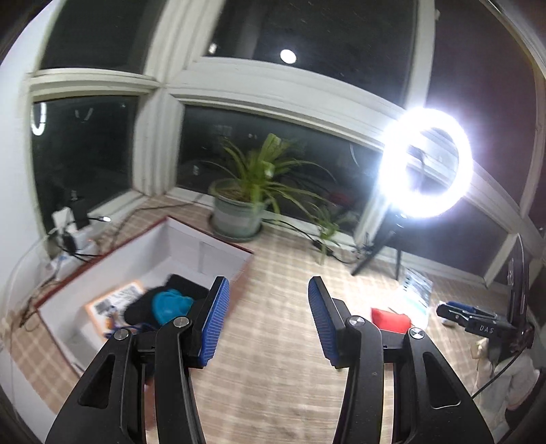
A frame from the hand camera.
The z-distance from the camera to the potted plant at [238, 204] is 18in.
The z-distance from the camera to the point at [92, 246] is 13in.
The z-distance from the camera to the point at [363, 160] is 21in.
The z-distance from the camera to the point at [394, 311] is 16in.
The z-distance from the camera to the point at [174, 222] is 14in.
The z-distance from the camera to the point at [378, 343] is 2in.
